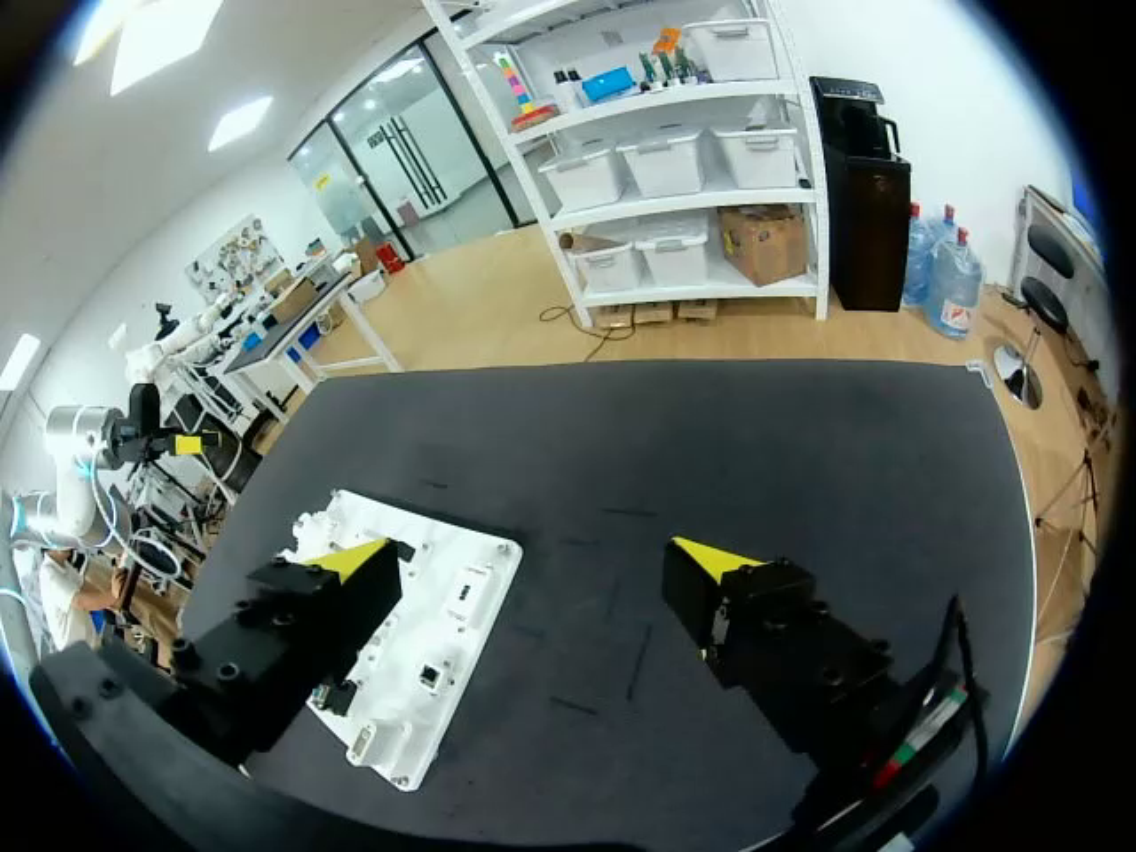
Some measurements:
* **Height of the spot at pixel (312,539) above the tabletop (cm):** 3
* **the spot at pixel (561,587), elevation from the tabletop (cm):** 0
